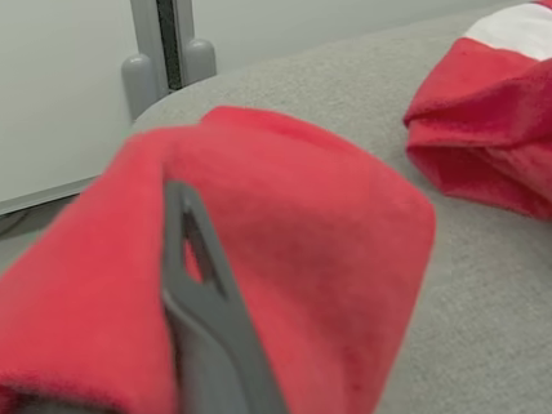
Estimate how far from the lens point (53, 176) is. Report lengths in inches. The camera is 31 inches from point (53, 176).
Is point (195, 67) further back in the scene than point (453, 351)? (yes/no) yes
Tell me how far into the scene point (133, 17) sits, measured from the camera. Report lengths in inches. Roughly 28 inches from the viewpoint.
Depth of point (88, 31) from the viewer (inches)? 28 inches from the camera.
